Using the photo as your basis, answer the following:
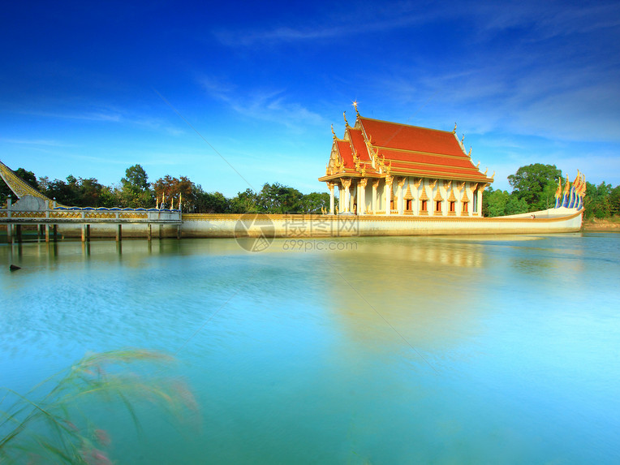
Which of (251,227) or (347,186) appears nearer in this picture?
(251,227)

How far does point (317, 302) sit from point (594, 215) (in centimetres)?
4883

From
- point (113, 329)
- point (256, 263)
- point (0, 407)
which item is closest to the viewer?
point (0, 407)

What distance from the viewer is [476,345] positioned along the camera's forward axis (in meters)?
4.58

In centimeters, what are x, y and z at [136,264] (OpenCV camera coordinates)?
(-524, 98, 1075)

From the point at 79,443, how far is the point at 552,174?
189 feet

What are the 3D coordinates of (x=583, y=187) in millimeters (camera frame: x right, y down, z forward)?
(24283, -3983, 33127)

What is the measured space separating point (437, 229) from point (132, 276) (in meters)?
21.8

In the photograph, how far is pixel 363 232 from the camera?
75.1 ft

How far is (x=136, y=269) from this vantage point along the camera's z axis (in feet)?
32.9

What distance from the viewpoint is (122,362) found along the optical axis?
397cm

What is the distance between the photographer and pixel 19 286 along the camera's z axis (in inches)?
295

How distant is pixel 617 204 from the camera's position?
45425mm

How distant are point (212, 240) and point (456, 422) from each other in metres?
17.8

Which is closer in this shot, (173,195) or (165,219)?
(165,219)

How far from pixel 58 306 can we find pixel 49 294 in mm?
1096

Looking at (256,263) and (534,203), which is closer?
(256,263)

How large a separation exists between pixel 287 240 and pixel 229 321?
14859 millimetres

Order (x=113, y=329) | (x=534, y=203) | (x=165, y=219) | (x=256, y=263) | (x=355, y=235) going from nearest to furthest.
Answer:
(x=113, y=329) → (x=256, y=263) → (x=165, y=219) → (x=355, y=235) → (x=534, y=203)

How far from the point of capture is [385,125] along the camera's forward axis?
1173 inches

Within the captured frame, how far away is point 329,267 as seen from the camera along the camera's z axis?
11.0 m

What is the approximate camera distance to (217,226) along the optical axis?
19.7 metres

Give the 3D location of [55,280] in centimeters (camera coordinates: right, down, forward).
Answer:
(-595, 112, 824)
